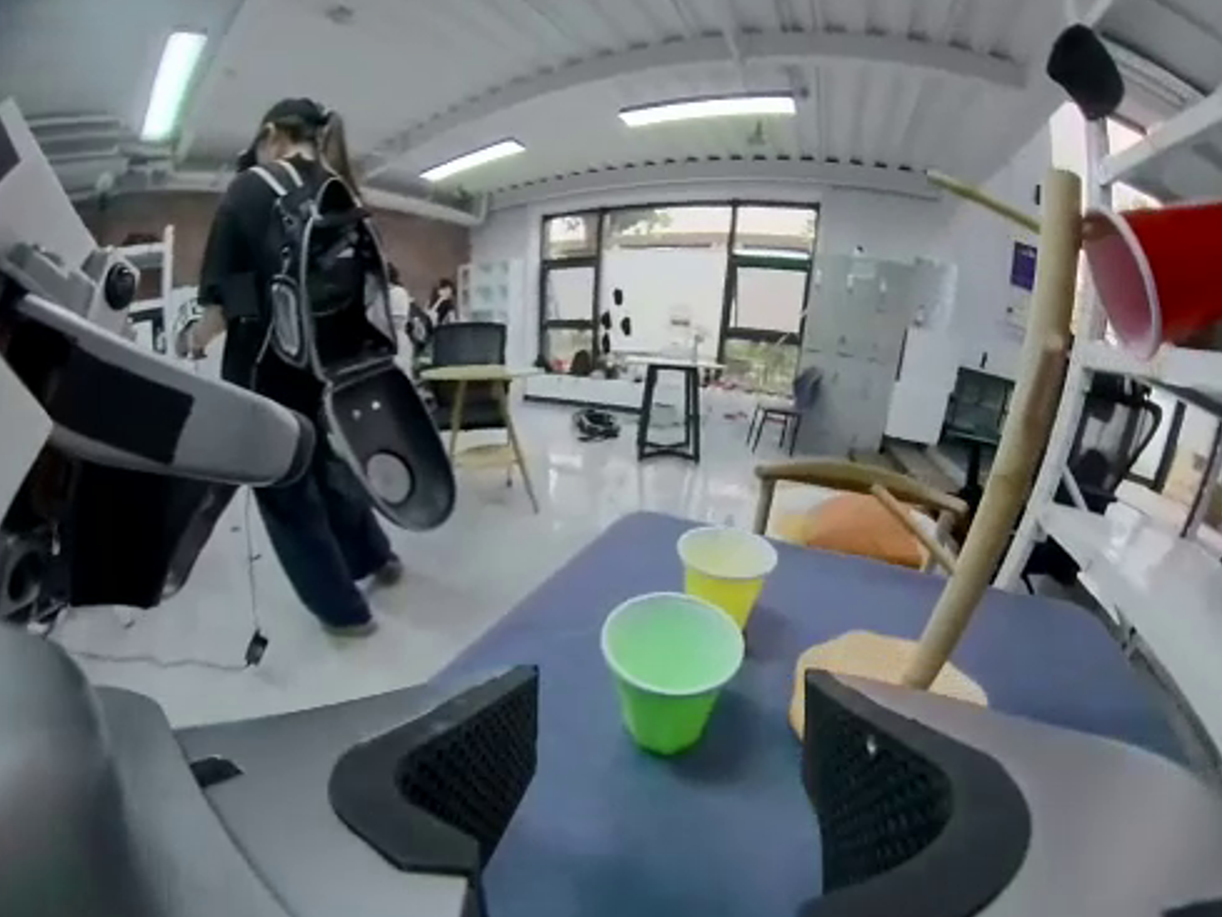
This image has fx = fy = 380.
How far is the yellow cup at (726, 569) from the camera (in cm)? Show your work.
Real span ≈ 7.2 cm
Opposite edges: (677, 543), (761, 587)
Apparent span = √((761 − 677)² + (587 − 543)²) = 95 px
Depth = focal length × real span ÷ apparent span = 380 × 7.2 ÷ 95 = 28.8 cm
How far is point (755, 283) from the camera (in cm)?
375.2
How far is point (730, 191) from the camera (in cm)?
337.9
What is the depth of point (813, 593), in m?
0.352
